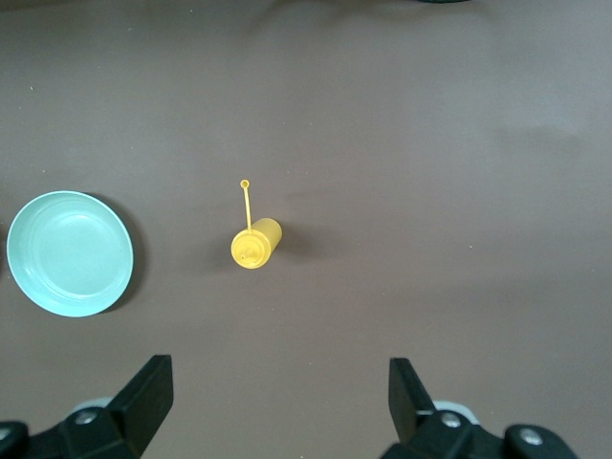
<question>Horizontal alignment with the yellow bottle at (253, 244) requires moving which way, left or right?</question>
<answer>From what I can see, left.</answer>
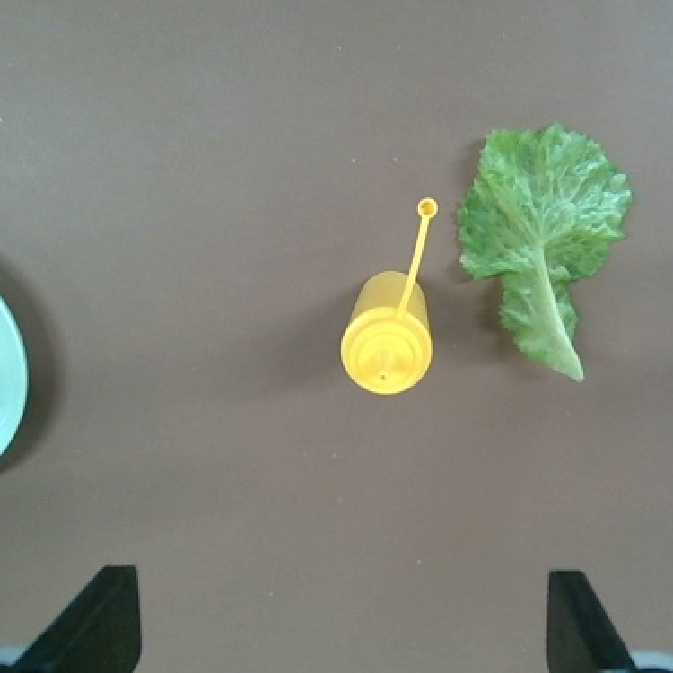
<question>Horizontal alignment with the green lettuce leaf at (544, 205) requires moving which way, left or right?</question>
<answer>From what I can see, right.</answer>
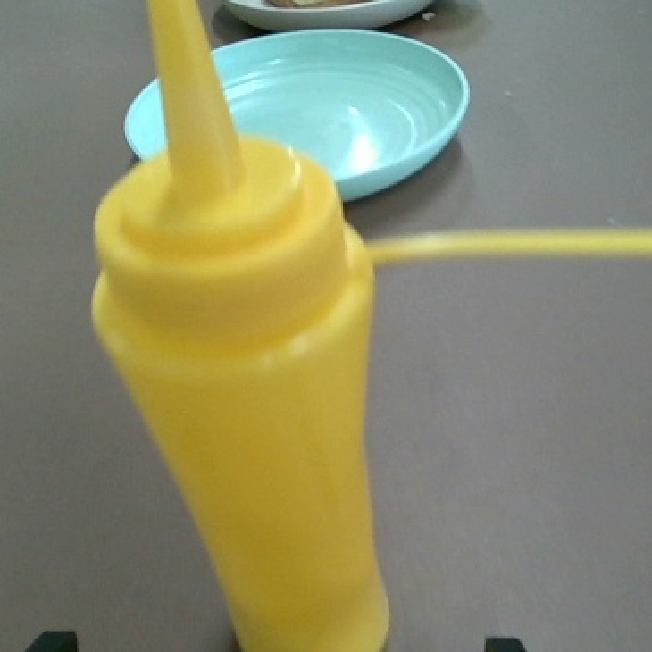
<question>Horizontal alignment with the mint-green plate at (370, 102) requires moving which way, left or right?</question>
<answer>From what I can see, right.</answer>
